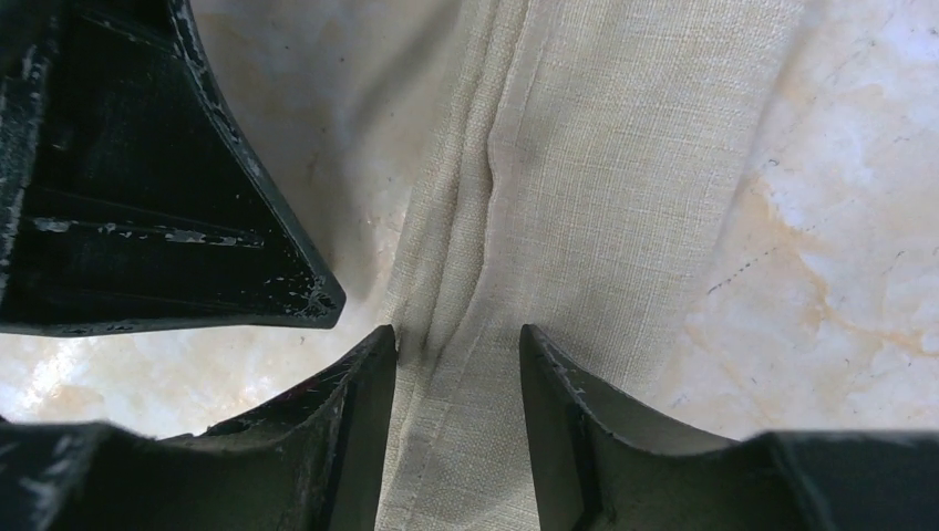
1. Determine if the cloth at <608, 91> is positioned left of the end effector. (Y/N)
N
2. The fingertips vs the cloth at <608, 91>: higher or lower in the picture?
lower
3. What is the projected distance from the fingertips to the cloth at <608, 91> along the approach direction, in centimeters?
5 cm
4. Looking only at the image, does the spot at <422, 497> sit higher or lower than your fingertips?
lower
